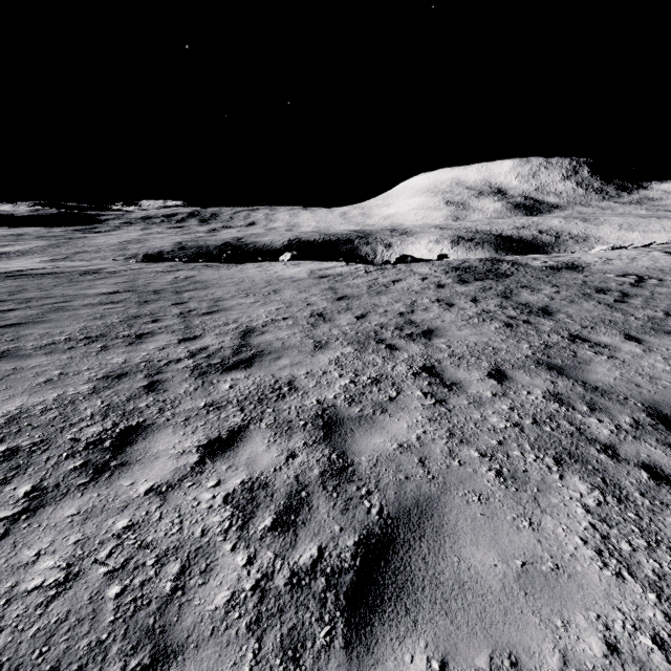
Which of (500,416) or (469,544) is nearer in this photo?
(469,544)

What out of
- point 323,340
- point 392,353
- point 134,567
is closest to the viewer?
point 134,567

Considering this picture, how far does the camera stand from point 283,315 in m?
8.82

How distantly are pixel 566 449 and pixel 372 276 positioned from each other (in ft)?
40.8

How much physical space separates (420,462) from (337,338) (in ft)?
13.6

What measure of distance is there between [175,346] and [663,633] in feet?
22.4

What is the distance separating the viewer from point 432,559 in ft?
7.19

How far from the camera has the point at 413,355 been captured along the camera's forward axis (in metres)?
6.03

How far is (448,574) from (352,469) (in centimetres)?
112

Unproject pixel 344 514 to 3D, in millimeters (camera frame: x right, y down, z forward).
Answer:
(68, 1355, 2543)

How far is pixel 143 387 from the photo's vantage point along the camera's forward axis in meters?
4.68

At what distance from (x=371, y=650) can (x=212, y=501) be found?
153cm

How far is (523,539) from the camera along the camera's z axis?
235cm

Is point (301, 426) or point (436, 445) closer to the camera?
point (436, 445)

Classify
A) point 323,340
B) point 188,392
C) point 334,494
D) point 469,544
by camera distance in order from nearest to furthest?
point 469,544
point 334,494
point 188,392
point 323,340

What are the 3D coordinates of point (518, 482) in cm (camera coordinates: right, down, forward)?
(159, 128, 291)

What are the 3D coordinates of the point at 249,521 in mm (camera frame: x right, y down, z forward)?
(-636, 1368, 2467)

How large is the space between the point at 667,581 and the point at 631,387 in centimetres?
375

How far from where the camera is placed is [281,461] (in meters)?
3.14

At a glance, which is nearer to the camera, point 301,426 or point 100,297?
point 301,426

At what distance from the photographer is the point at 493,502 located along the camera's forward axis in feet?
8.80

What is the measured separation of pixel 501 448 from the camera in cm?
340

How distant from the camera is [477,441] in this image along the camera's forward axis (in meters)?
3.50
